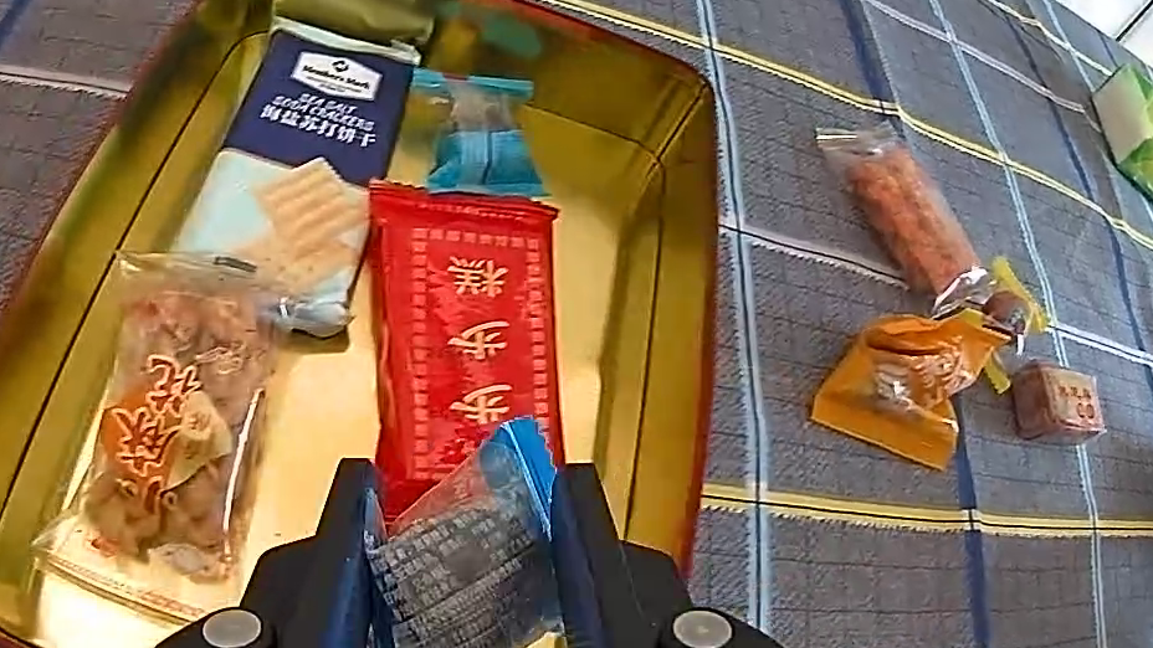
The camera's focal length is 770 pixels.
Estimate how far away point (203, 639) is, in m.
0.074
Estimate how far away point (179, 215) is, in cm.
23.6
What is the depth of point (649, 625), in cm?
7.8
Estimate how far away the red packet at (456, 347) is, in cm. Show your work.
Physical size ≈ 5.2 cm
Edges: (379, 350), (556, 344)
Size in the image = √((556 − 379)² + (350 − 344)²) = 177 px
Depth = focal length × physical size / size in the image = 770 × 5.2 / 177 = 22.6 cm
